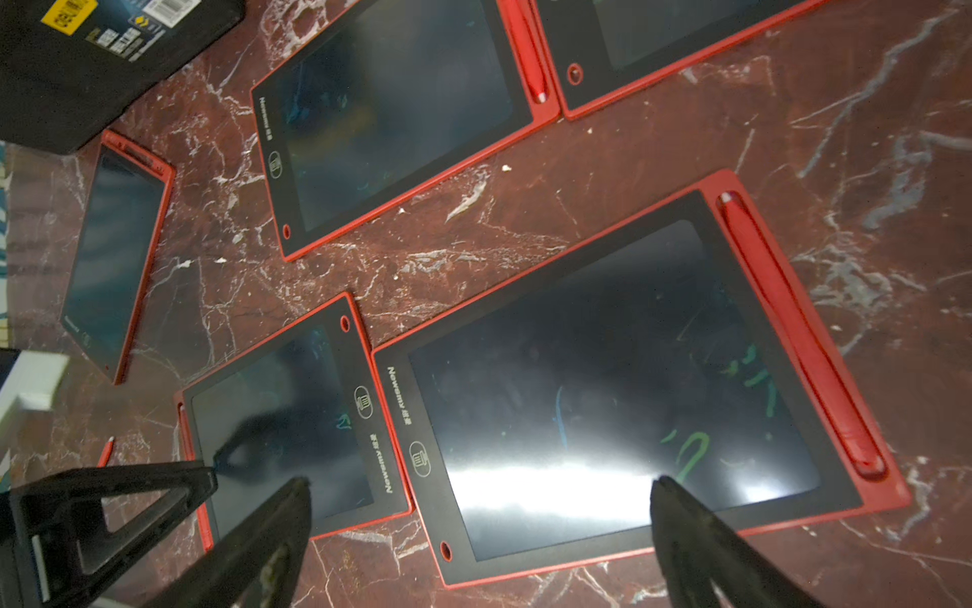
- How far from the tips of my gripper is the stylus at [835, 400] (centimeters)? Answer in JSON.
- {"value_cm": 15.6}
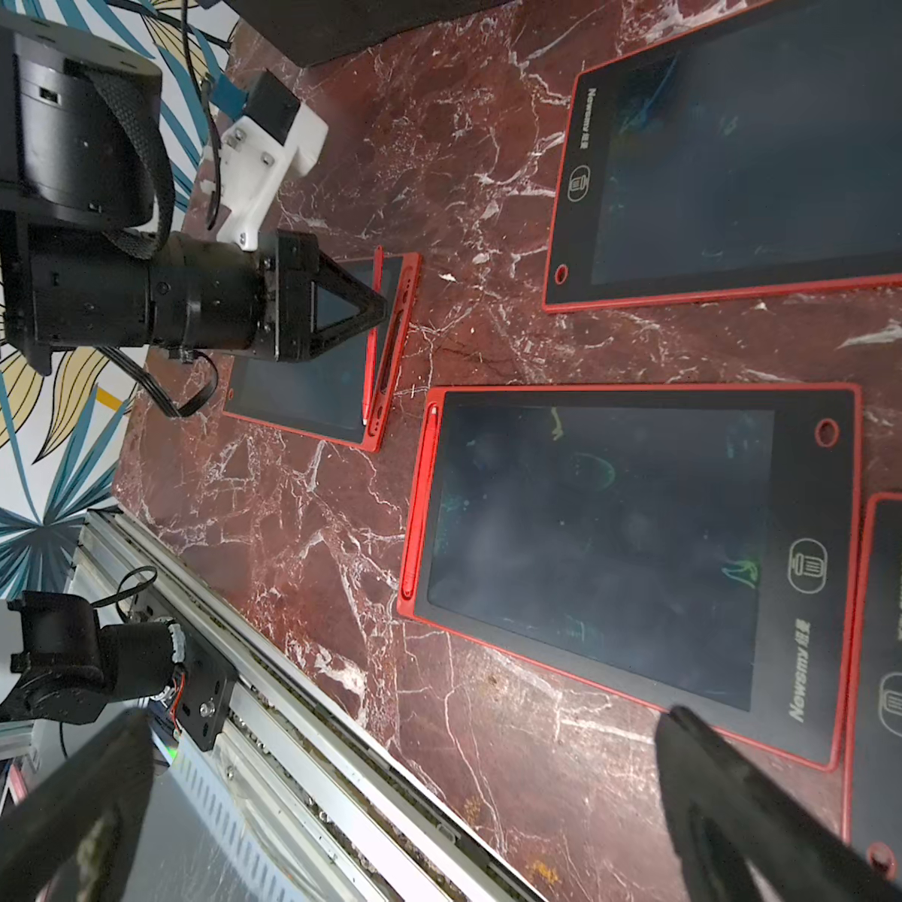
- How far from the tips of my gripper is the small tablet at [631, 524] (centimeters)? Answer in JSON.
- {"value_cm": 19.6}
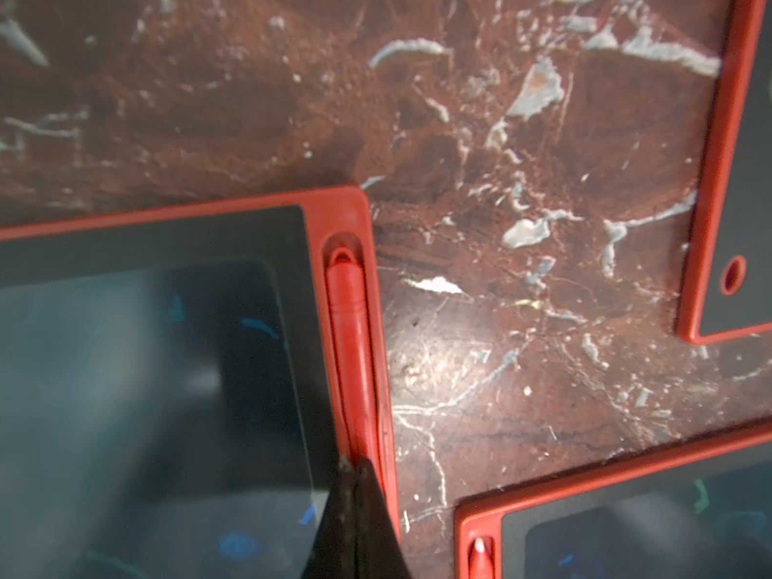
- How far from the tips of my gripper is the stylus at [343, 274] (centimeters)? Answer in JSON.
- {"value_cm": 5.6}
